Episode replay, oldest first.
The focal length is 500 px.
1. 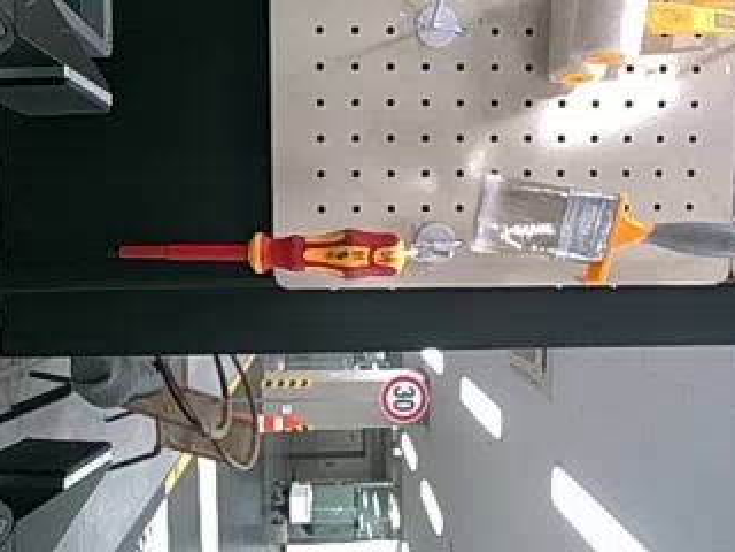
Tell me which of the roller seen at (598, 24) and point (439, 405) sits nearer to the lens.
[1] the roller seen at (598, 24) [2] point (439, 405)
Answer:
[1]
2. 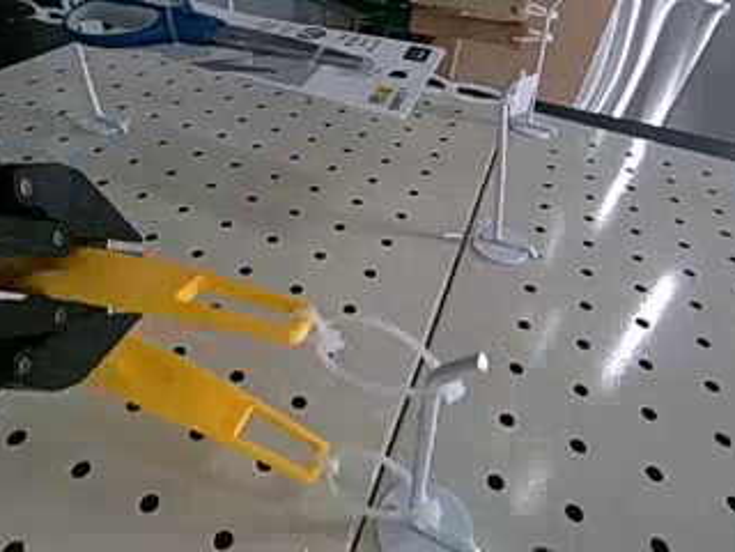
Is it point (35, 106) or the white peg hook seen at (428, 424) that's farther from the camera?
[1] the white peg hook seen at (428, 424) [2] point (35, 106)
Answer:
[2]
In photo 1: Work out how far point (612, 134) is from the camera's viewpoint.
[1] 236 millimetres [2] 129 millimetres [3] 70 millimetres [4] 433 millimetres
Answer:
[4]
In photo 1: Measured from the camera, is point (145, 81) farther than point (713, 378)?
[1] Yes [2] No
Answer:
[2]
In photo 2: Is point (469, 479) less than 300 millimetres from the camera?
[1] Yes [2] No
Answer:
[1]
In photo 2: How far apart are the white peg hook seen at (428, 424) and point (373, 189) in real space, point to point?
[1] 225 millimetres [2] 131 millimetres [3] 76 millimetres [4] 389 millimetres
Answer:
[1]
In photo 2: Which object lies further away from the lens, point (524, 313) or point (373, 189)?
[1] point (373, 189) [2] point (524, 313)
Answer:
[1]
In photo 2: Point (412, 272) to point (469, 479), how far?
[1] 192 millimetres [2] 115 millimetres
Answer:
[2]
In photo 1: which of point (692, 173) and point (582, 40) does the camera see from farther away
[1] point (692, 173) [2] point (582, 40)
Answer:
[1]
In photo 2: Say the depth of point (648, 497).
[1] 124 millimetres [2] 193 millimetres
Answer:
[2]
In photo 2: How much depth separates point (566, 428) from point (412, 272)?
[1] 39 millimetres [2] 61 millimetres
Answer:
[2]
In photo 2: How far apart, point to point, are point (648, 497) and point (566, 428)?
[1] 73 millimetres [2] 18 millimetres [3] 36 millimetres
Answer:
[3]
